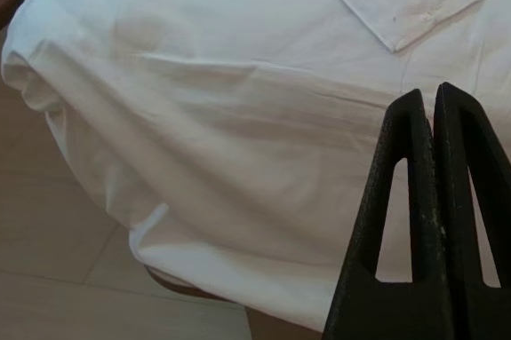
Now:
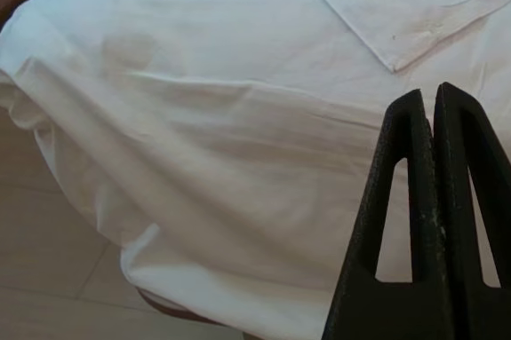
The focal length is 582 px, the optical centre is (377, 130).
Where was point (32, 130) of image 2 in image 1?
[43, 113]
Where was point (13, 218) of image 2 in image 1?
[21, 206]
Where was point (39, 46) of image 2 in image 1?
[52, 29]
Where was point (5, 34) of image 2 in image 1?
[19, 18]
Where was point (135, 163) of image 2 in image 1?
[145, 142]
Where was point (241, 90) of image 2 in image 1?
[247, 71]
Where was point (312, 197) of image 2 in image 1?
[316, 174]
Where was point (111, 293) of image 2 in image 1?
[118, 278]
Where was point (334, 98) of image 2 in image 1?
[337, 77]
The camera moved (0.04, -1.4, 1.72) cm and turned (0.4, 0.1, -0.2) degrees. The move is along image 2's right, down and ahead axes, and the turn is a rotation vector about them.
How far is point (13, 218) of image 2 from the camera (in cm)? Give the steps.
Match in image 1: (21, 206)
Lens distortion: small
Without the rotation = (21, 206) rotated by (-0.4, -0.1, 0.2) degrees = (19, 209)
Shift in y = 209 − 218 = -9 px, too small to triangulate
Depth ≈ 101.7 cm
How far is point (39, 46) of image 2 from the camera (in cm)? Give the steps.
Match in image 1: (52, 29)
Lens distortion: small
Without the rotation = (52, 29) rotated by (-0.4, -0.1, 0.2) degrees = (51, 32)
Shift in y = 32 − 46 = -14 px
Pixels from centre = 32 − 130 = -98 px
Depth = (focal length × move down − pixels from centre × move ahead) / shift = (582 × (-1.4) − (-98) × 1.72) / (-14) = (-814.8 − (-168.56)) / (-14) = -646.24 / (-14) = 46.2 cm
